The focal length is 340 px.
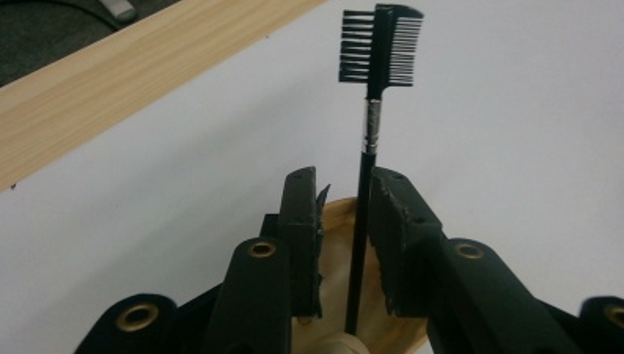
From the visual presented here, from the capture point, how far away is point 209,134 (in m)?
0.24

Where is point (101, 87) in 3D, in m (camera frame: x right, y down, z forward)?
(-0.164, -0.070, 0.265)

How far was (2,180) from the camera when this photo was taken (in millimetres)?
228

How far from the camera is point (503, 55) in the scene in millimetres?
292

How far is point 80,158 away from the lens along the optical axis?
22.0cm

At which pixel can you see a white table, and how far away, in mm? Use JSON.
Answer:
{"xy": [530, 128], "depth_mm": 263}

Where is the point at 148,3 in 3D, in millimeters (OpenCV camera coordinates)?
(-548, -581, 1138)

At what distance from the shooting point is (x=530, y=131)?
0.858ft

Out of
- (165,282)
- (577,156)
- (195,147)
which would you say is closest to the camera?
(165,282)

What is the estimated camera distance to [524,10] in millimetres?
317

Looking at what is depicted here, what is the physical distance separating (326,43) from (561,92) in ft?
0.66

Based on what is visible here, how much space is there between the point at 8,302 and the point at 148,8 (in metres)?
1.20

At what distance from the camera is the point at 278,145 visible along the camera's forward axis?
23.8cm

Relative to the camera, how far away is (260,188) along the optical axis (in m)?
0.22

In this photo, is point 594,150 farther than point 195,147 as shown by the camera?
Yes

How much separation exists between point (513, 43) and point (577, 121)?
87mm

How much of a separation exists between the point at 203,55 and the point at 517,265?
28.2 cm

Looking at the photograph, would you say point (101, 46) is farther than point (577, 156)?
Yes

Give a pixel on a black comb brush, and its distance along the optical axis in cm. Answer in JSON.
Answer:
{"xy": [370, 128], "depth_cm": 9.8}

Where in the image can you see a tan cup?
(335, 268)
